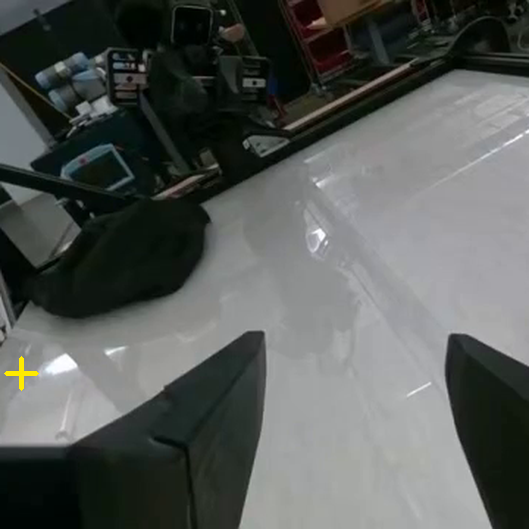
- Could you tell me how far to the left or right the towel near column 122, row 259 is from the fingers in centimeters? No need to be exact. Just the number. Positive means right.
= -21
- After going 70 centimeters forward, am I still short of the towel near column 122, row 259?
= no
